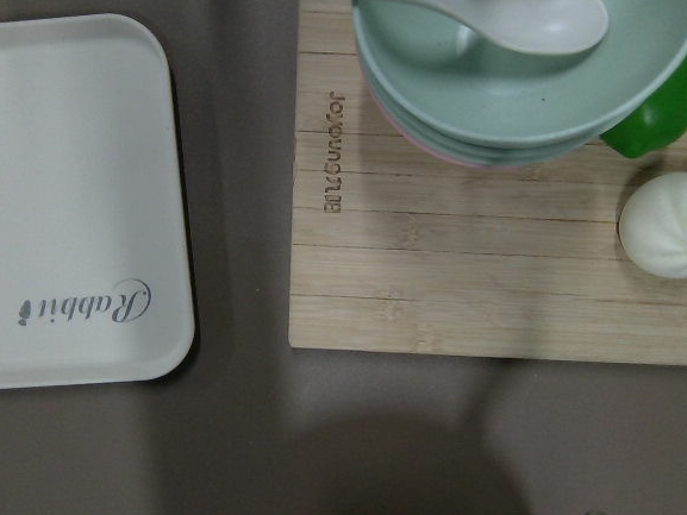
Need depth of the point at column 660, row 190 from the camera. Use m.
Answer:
0.301 m, roughly.
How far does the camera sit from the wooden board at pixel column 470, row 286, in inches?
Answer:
Maybe 13.1 in.
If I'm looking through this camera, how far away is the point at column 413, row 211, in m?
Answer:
It's 0.328 m away.
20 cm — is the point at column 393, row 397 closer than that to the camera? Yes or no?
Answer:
No
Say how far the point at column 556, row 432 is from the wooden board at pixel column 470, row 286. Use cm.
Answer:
11.5 cm
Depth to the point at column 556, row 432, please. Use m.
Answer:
The camera is 0.353 m from the point at column 556, row 432.
